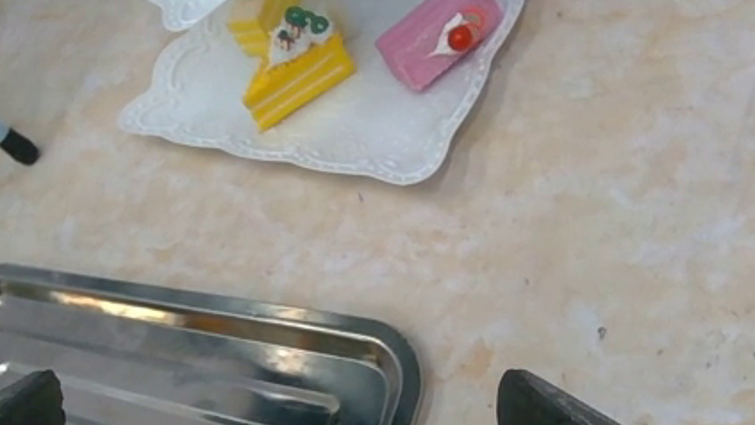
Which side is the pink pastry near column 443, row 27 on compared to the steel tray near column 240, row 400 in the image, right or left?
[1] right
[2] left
1
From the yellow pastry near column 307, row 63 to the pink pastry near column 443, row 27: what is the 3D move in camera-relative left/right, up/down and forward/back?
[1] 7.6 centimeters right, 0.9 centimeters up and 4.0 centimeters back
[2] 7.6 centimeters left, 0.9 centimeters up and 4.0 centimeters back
1
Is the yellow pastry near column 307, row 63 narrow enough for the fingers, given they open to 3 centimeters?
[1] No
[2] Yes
1
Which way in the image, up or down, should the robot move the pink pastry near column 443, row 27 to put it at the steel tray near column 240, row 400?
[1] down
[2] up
1
